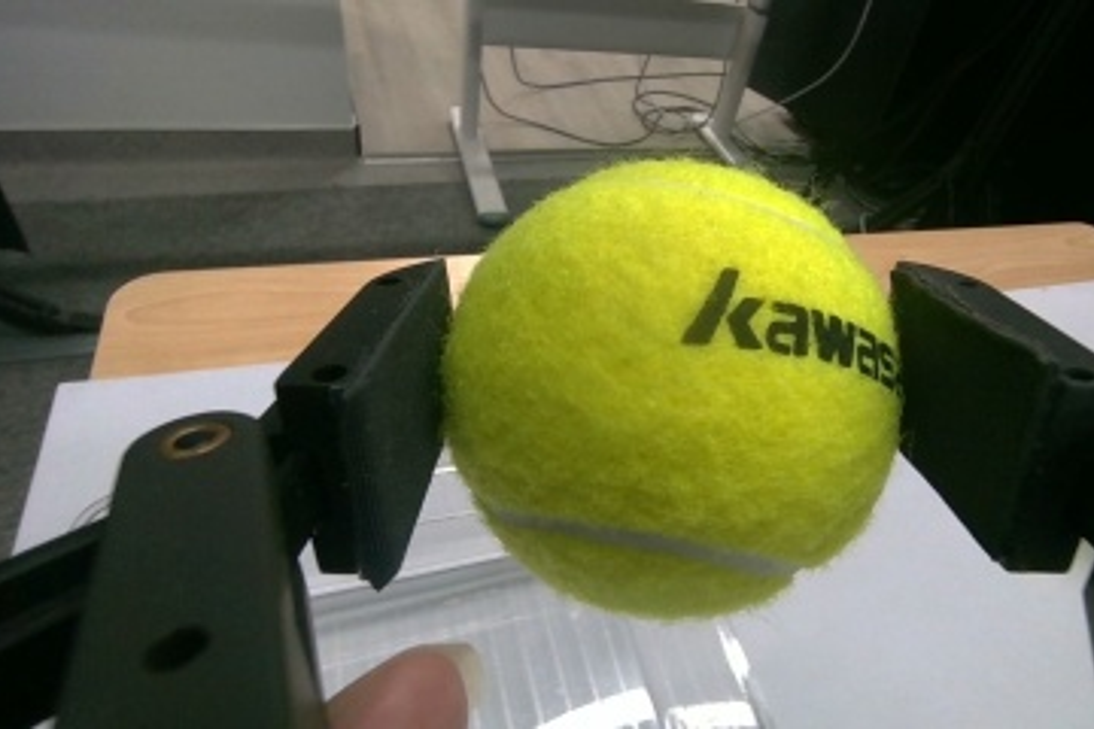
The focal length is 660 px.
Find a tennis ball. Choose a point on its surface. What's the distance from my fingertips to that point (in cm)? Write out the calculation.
Where the fingertips would meet: pixel (654, 335), depth ≈ 10.8 cm
Tennis ball: pixel (673, 353), depth ≈ 6.4 cm
Forward = object depth - fingertip depth = 6.4 - 10.8 = -4.4 cm
Right of the fingertips ≈ 0.0 cm
Down from the fingertips ≈ 0.4 cm
Total distance = √(forward² + right² + down²) = √((-4.4)² + 0.0² + 0.4²) = 4.4 cm
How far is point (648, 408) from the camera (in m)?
0.064
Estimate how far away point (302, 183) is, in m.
1.544
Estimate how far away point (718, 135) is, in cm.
208.7
